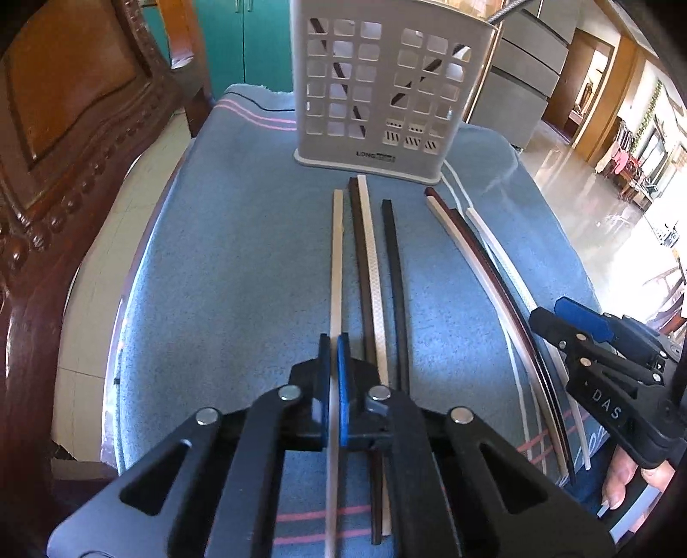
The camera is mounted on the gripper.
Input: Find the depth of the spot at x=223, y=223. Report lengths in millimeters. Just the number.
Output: 168
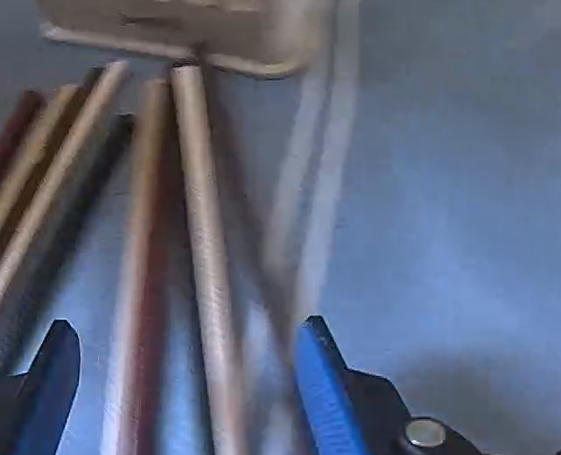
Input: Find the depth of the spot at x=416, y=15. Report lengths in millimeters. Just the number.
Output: 225
